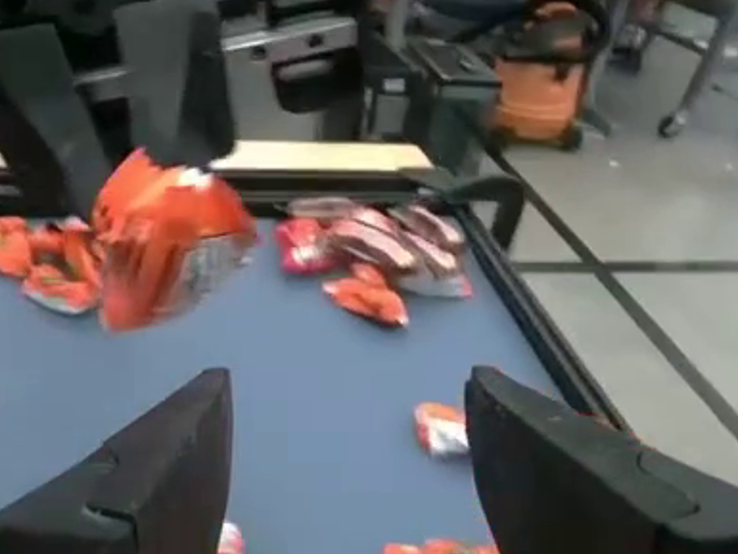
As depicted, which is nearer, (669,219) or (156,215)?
(156,215)

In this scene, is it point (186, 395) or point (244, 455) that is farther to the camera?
point (244, 455)

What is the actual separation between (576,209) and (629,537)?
2792mm

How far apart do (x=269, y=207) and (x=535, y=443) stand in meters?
0.57

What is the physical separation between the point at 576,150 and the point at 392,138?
4.280 feet

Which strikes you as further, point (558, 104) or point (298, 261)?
point (558, 104)

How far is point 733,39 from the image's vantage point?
11.562 ft

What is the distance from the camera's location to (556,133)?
3.15 metres

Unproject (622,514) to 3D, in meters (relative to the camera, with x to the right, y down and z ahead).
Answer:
(0.026, 0.025, 0.067)

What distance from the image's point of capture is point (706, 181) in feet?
10.37

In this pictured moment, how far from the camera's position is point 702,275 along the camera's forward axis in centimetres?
242.9

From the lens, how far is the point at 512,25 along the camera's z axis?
321.4cm

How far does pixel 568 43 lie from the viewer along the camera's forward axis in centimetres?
297.3

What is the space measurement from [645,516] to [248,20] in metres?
0.19

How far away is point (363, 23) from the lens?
0.21 metres

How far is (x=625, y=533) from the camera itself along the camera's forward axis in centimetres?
6.6

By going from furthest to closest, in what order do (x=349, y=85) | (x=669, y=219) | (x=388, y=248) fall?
1. (x=669, y=219)
2. (x=388, y=248)
3. (x=349, y=85)

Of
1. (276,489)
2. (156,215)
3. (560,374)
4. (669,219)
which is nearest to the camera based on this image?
(156,215)

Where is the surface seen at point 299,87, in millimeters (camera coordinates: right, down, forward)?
(-26, -70, 228)

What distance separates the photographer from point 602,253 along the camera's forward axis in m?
2.45

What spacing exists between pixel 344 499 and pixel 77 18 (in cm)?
30.6

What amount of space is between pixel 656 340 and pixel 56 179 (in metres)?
2.12

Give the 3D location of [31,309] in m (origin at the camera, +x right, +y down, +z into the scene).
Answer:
(-0.270, 0.026, 0.465)
